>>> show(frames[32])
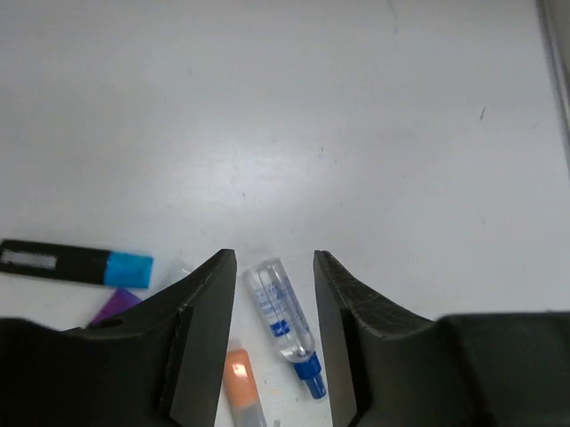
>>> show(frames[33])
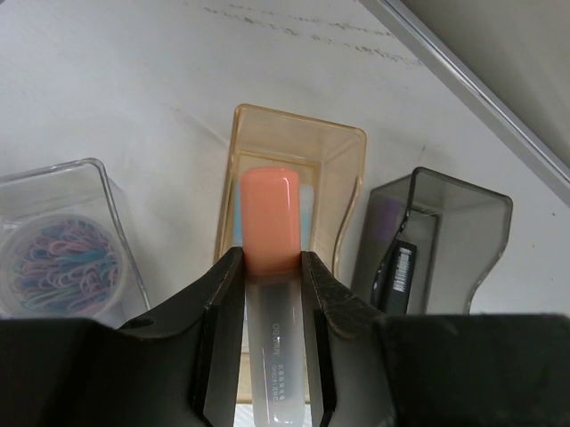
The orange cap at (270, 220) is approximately 22 mm in width.
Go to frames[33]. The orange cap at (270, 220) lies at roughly 134 mm from the camera.
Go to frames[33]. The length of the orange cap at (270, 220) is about 42 mm.
